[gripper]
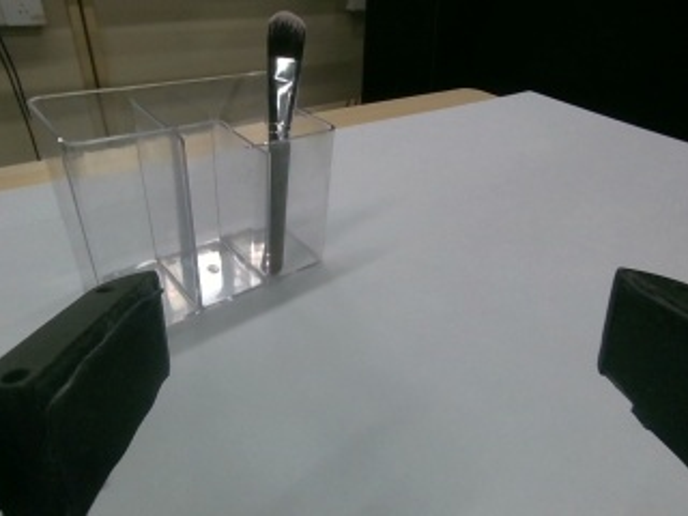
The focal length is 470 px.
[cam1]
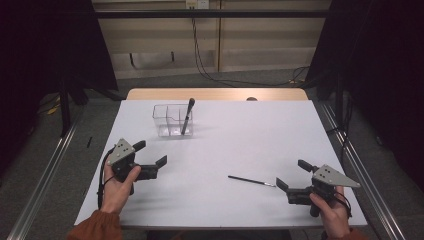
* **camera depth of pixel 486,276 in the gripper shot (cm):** 29.3
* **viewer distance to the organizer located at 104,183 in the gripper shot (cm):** 17.8
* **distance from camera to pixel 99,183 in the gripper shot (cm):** 17.6
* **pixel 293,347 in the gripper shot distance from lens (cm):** 23.0
